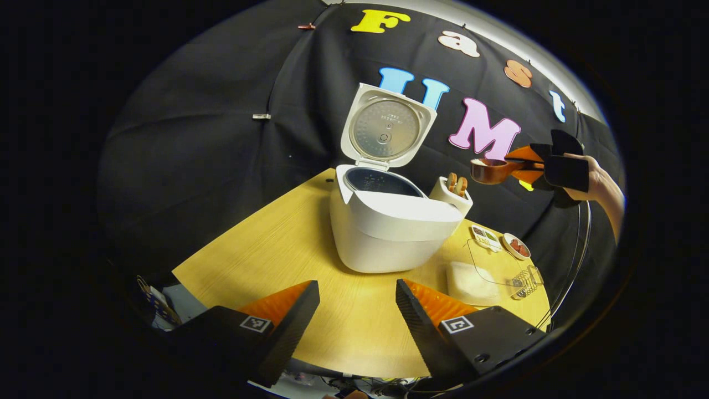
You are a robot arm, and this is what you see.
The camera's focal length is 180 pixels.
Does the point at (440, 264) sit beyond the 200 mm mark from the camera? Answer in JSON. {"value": true}
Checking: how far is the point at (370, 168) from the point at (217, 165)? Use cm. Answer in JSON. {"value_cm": 63.3}
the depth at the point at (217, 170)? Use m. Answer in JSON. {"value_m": 0.573}
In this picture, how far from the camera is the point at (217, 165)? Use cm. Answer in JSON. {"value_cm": 56.5}
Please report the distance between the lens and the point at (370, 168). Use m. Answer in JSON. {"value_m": 0.488}
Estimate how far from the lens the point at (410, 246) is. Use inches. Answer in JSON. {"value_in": 11.3}
